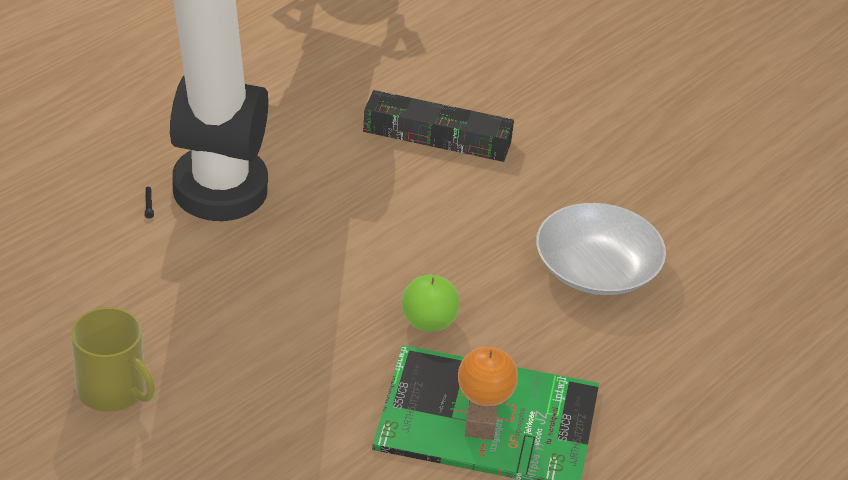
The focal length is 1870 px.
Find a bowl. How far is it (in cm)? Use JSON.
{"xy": [600, 248], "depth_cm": 244.8}
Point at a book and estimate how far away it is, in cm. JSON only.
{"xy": [524, 422], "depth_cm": 220.5}
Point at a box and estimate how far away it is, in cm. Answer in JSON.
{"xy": [438, 125], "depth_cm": 255.7}
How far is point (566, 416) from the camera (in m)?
2.22
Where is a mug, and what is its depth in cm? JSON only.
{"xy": [114, 371], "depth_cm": 214.3}
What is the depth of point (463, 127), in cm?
255.6
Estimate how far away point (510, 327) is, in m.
2.33
